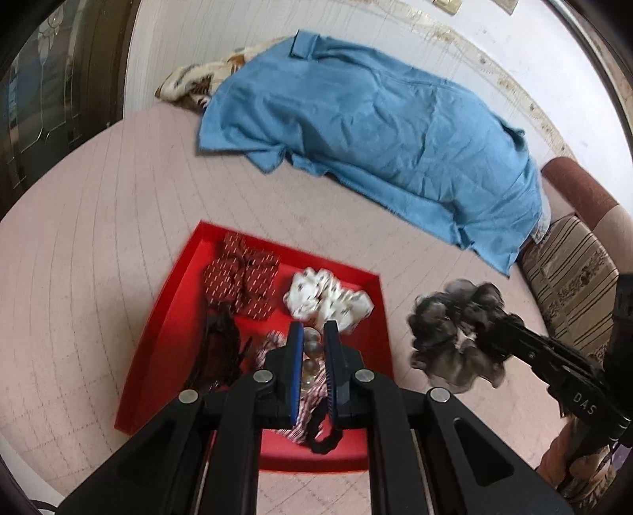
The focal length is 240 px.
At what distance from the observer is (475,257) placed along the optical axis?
553 mm

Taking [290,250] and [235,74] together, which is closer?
[290,250]

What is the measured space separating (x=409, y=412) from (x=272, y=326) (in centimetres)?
19.2

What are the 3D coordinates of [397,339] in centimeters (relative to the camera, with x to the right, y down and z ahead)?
(10.9, 9.7, 29.7)

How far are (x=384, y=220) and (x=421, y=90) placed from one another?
0.444m

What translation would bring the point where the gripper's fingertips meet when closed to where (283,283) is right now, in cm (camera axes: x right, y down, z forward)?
(-3.6, -1.5, 15.0)

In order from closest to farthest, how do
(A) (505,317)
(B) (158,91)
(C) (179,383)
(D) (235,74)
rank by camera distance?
1. (A) (505,317)
2. (C) (179,383)
3. (D) (235,74)
4. (B) (158,91)

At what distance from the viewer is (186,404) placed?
6.0 cm

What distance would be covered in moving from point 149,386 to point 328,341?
6.72 inches

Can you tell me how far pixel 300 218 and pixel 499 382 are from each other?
0.343 metres

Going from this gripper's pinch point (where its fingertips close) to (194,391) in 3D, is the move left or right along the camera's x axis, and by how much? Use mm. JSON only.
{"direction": "left", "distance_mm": 40}

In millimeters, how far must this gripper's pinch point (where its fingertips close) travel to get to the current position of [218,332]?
97

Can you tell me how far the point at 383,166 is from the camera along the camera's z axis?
50.0 centimetres

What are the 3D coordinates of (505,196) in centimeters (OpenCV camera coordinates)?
(53.7, -19.5, 50.9)

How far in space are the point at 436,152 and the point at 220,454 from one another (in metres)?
0.605

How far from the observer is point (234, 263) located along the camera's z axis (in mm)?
243

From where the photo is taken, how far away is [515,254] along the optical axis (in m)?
0.582

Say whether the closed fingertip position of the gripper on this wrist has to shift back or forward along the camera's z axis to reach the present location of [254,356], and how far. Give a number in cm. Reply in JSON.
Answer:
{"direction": "forward", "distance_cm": 6.3}

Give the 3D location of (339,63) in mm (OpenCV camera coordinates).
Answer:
(73, -585, 521)

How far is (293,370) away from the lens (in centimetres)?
8.2

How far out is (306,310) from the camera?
0.239 metres

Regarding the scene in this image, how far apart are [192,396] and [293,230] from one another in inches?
12.15

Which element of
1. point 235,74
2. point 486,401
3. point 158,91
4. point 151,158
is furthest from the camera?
point 158,91

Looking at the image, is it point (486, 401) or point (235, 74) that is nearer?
point (486, 401)

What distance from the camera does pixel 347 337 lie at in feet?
0.870

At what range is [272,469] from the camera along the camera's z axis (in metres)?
0.145
